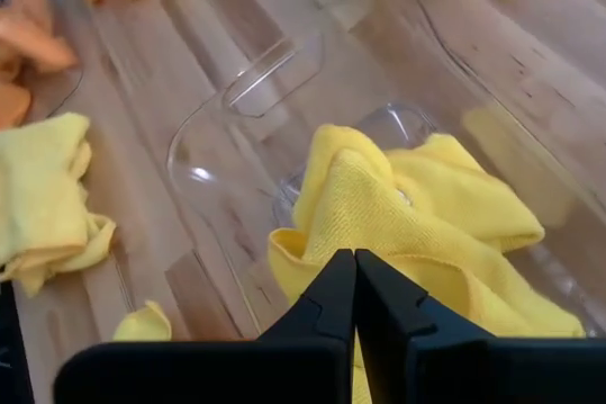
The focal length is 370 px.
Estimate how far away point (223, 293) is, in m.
0.305
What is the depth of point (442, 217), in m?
0.206
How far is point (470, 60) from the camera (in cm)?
27.8
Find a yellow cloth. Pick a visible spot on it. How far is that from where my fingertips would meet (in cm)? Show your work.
Where the fingertips would meet: pixel (357, 263), depth ≈ 10.9 cm
Yellow cloth: pixel (29, 229), depth ≈ 31.5 cm
Forward = object depth − fingertip depth = 31.5 − 10.9 = 20.6 cm
Right of the fingertips ≈ -26.6 cm
Down from the fingertips ≈ 0.5 cm
Straight-line distance = √(forward² + right² + down²) = √(20.6² + (-26.6)² + 0.5²) = 33.6 cm
